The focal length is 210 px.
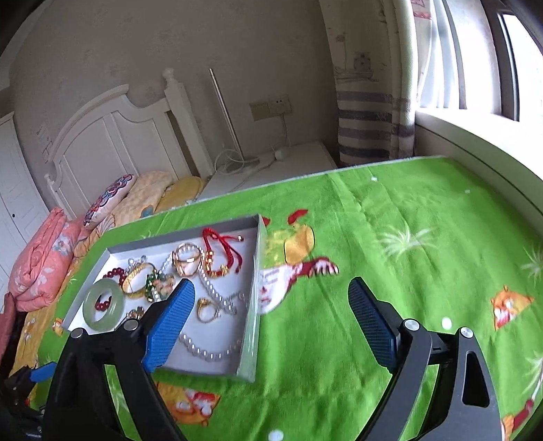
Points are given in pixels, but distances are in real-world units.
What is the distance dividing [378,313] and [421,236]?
0.16m

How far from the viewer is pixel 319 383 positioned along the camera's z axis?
0.11 meters

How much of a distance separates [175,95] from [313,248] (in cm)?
93.4

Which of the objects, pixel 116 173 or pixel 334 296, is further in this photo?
pixel 116 173

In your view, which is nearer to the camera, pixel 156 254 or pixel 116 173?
pixel 156 254

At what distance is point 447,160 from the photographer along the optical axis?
279mm

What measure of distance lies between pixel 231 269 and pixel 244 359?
115 mm

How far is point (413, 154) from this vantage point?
0.40 m

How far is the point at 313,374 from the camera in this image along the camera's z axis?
0.378 ft

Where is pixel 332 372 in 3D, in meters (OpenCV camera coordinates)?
(0.041, 0.102, 0.113)

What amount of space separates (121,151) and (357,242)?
1.24m

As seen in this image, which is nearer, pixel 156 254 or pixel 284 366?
pixel 284 366

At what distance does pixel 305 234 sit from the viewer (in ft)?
0.77

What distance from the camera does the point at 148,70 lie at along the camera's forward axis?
0.72m

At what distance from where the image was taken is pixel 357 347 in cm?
12.2

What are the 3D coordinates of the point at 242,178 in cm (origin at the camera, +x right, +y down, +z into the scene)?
(-11.0, -15.9, 79.0)

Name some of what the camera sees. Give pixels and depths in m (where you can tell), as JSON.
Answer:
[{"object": "gold ring", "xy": [206, 310]}, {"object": "striped curtain", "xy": [368, 128], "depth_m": 0.561}, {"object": "window sill", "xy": [479, 141]}, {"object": "green cartoon-print cloth", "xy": [409, 239], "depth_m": 0.183}, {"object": "white nightstand", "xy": [270, 169], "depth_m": 0.782}]

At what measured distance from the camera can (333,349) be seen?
0.417 feet
